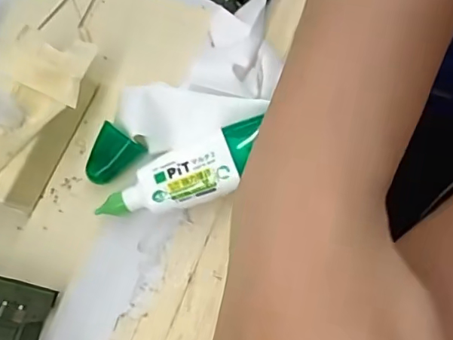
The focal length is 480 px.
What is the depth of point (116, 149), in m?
0.241
